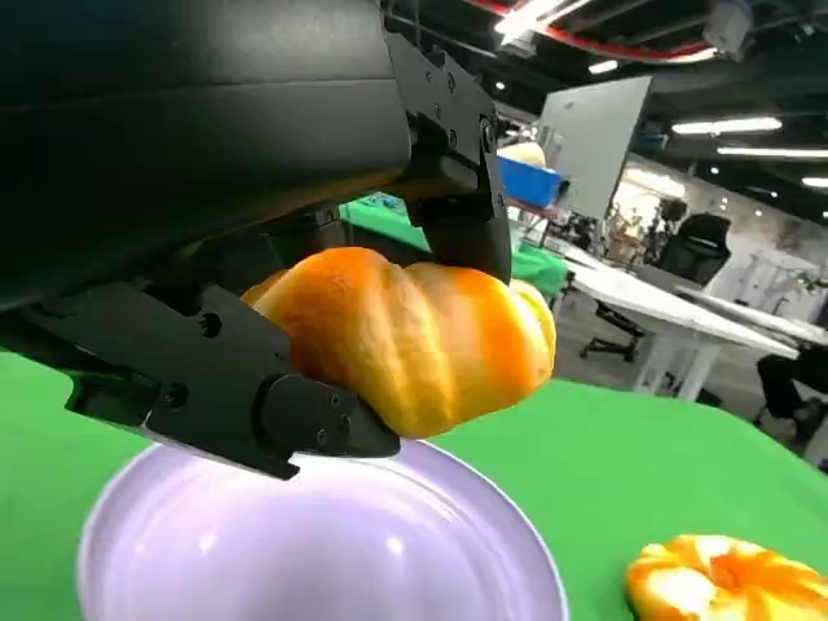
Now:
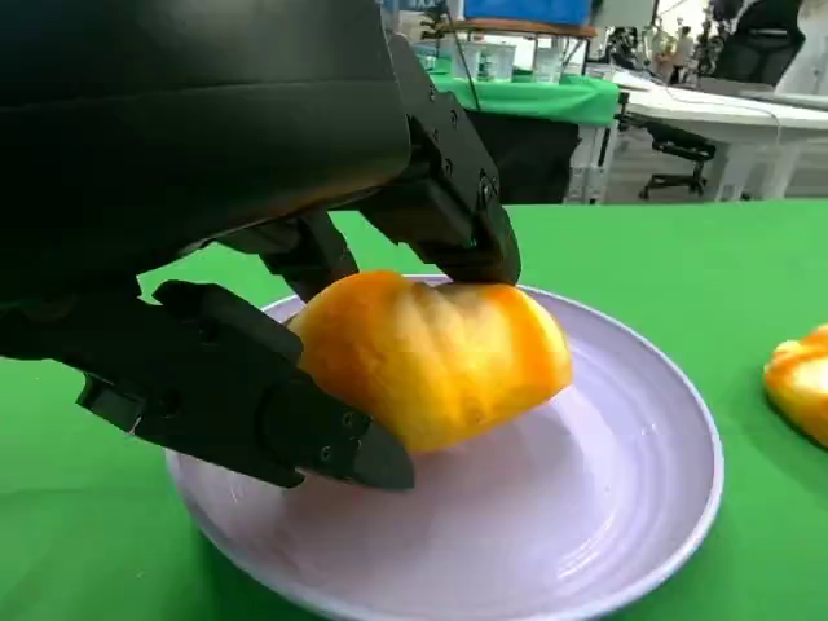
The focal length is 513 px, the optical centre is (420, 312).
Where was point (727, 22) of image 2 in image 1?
[672, 223]
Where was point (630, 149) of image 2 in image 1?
[577, 309]
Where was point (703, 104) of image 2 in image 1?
[637, 293]
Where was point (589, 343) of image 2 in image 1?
[484, 515]
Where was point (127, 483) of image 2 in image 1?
[22, 580]
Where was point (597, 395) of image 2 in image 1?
[480, 567]
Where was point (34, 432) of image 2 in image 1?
out of view
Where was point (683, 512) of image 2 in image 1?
out of view
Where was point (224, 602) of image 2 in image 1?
out of view
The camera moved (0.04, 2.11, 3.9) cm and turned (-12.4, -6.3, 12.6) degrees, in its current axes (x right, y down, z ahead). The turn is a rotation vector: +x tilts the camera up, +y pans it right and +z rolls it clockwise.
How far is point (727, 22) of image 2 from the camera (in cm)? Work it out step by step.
In image 1: (672, 223)
Lens distortion: small
With the camera's turn undone = (672, 223) rotated by (12.4, 6.3, -12.6) degrees = (727, 23)
Shift in y = 23 - 22 = 1 px, too small to triangulate
Estimated depth ≈ 415.7 cm
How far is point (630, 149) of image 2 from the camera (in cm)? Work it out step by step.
In image 1: (577, 309)
Lens distortion: small
With the camera's turn undone = (577, 309) rotated by (12.4, 6.3, -12.6) degrees = (630, 150)
Shift in y = 150 - 149 = 1 px, too small to triangulate
Estimated depth ≈ 415.8 cm
